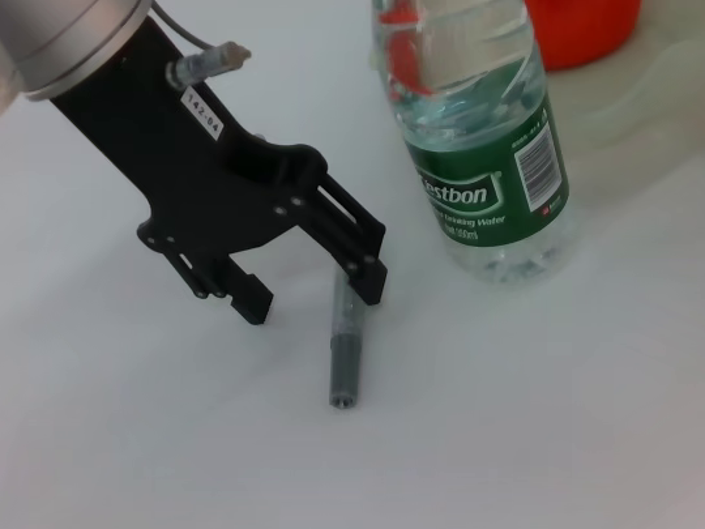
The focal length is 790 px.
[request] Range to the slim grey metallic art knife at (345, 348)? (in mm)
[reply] Approx. 337 mm
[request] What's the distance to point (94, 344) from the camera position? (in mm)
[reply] Approx. 418 mm
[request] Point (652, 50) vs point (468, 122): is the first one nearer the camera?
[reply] No
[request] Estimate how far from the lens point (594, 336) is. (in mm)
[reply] Approx. 304 mm
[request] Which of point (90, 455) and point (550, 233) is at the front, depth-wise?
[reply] Point (550, 233)
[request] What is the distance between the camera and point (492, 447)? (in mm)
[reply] Approx. 288 mm
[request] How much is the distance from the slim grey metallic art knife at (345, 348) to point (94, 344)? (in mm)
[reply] Approx. 154 mm
